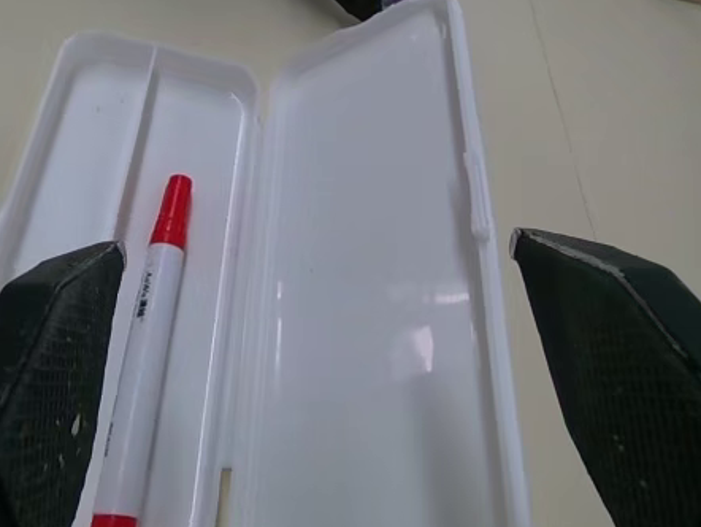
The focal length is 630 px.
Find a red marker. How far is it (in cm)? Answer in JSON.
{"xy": [145, 384], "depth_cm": 21.0}
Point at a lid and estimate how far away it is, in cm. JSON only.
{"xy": [381, 334], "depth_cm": 18.8}
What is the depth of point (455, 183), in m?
0.189
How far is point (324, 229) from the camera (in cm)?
22.5
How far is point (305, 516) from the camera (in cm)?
18.1
